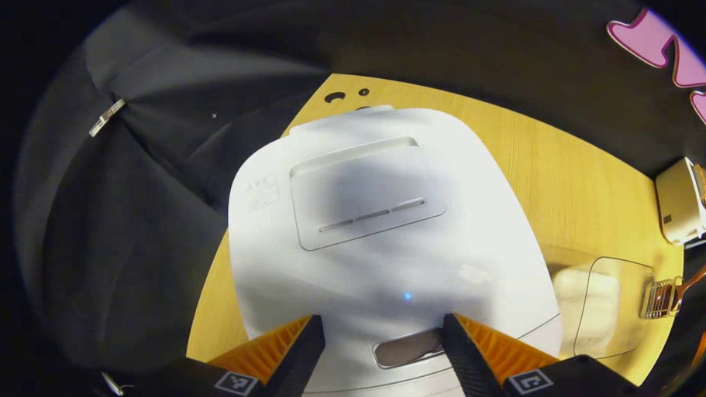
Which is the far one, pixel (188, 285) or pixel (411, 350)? pixel (188, 285)
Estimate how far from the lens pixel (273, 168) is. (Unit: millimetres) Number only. 200
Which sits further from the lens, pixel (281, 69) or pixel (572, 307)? pixel (281, 69)
